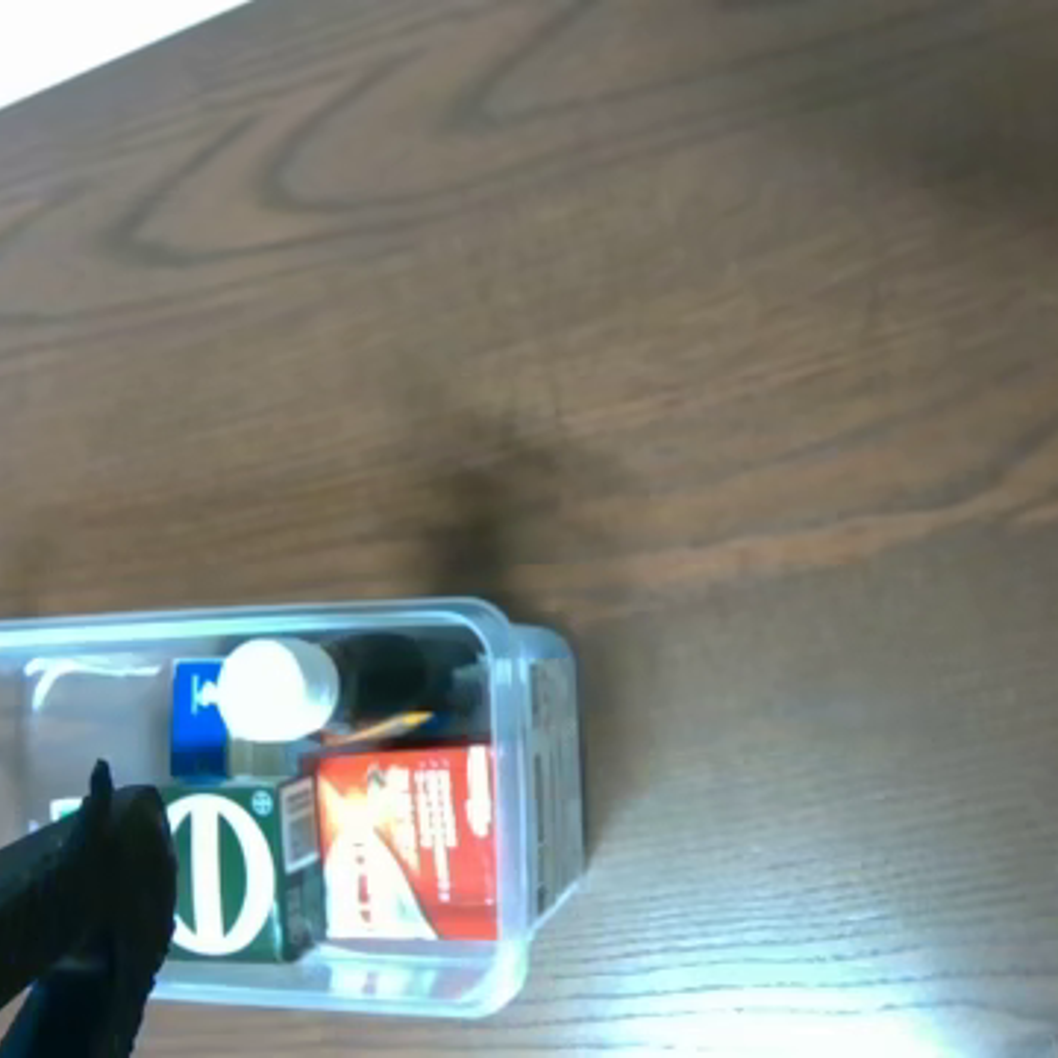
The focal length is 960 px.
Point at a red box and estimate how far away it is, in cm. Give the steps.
Location: (404, 797)
Opposite edges: (407, 750), (407, 938)
Size in pixels = 938 - 750 = 188 px
Actual size: about 6.6 cm
Distance = focal length * actual size / size in pixels = 960 * 6.6 / 188 = 33.7 cm
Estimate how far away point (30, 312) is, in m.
0.499
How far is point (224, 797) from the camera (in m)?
0.334
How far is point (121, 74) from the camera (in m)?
0.498
